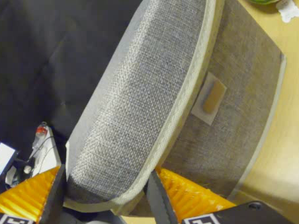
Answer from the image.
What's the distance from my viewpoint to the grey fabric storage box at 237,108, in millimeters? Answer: It's about 200 millimeters away.
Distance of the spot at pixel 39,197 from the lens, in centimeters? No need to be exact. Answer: 9 centimeters from the camera.
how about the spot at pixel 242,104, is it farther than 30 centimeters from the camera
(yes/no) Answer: no
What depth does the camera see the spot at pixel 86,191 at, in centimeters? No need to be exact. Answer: Roughly 12 centimeters from the viewpoint.
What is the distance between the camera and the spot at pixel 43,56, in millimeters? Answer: Approximately 894 millimeters.
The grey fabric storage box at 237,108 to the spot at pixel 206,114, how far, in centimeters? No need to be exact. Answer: ~5 centimeters
